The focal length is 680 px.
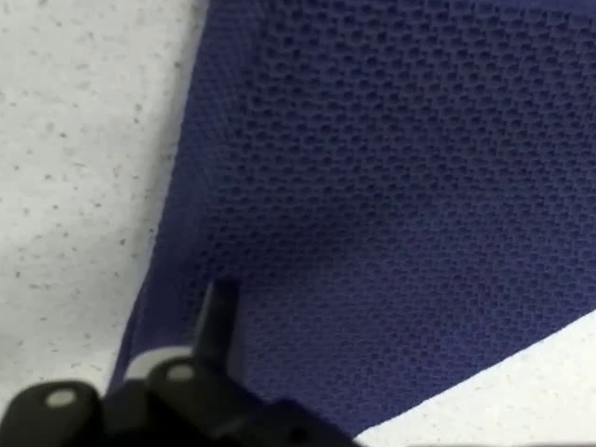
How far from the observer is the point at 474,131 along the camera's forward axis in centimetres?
21.6

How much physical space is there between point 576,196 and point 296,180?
4.23 inches

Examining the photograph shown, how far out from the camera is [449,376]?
29.6 centimetres

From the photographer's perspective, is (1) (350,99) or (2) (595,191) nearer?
(1) (350,99)

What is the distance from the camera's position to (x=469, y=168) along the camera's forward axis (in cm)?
22.6

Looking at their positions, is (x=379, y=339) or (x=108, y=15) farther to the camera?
(x=379, y=339)

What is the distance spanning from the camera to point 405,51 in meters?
0.191

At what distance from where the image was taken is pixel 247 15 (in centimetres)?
17.4

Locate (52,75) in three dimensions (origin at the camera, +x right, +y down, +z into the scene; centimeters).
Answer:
(-6.4, -3.8, 17.6)

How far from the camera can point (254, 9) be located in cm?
17.4

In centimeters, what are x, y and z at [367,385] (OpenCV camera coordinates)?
(2.9, 6.8, 28.5)

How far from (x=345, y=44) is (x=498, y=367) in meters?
0.191

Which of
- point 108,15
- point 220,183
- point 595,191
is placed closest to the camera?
point 108,15

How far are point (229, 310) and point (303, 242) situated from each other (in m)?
0.088

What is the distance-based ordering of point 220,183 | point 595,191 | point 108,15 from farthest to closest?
point 595,191 > point 220,183 > point 108,15

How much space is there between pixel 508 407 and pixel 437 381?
69mm

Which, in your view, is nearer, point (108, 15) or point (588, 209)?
point (108, 15)

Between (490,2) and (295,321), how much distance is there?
0.415 ft

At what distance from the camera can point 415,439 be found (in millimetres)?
339

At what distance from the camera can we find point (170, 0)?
0.563ft

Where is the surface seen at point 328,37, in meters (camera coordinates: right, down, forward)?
(0.008, -0.050, 0.182)

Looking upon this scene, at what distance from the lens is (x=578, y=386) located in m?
0.344
